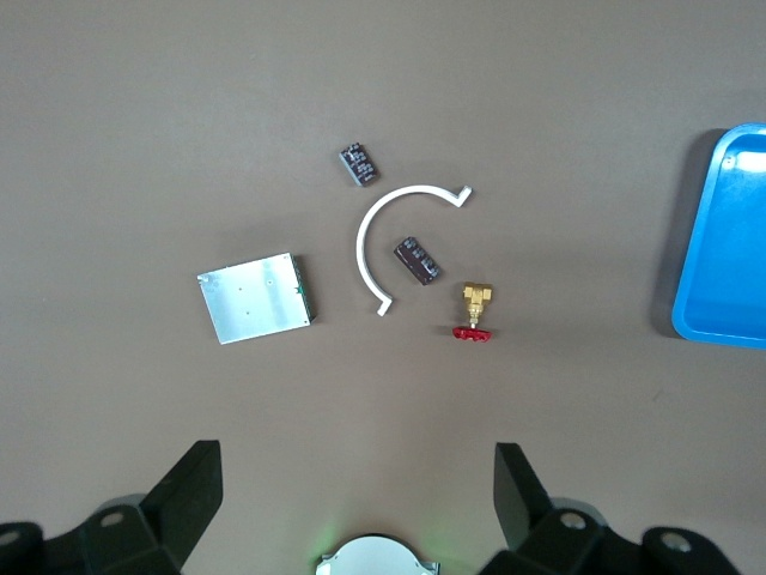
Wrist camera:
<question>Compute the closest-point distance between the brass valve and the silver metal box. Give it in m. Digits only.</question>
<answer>0.198</answer>
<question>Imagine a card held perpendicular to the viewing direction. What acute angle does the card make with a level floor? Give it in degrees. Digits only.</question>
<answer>13</answer>
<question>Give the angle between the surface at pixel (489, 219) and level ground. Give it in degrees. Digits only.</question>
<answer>0</answer>
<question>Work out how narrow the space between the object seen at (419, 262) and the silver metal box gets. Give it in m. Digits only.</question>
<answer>0.127</answer>
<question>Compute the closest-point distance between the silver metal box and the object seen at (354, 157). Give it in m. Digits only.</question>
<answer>0.125</answer>
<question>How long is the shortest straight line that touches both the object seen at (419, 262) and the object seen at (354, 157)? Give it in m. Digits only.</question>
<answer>0.083</answer>
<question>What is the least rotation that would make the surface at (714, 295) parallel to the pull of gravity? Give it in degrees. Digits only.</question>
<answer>89</answer>
